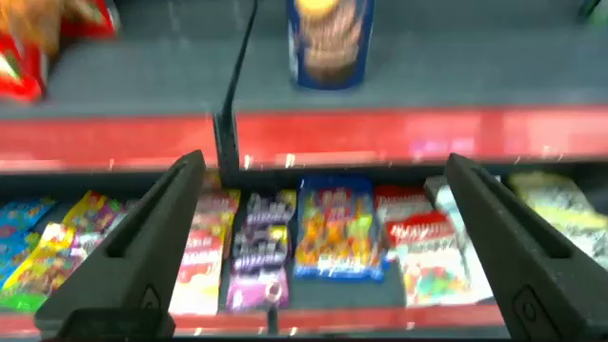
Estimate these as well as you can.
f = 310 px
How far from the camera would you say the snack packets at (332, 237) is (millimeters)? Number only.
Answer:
582
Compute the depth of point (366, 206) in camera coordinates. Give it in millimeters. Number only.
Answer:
633
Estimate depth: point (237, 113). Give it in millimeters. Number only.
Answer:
241
